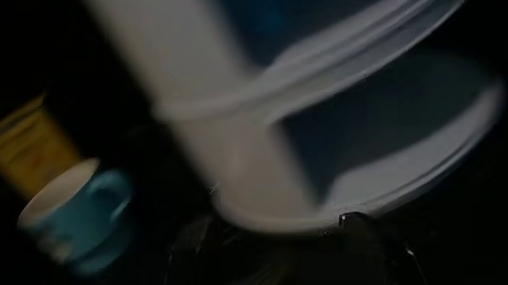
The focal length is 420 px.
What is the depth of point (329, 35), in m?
0.229
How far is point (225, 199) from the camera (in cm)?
32.0
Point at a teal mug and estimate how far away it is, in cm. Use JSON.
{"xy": [73, 218], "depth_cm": 35.7}
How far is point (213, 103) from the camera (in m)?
0.239
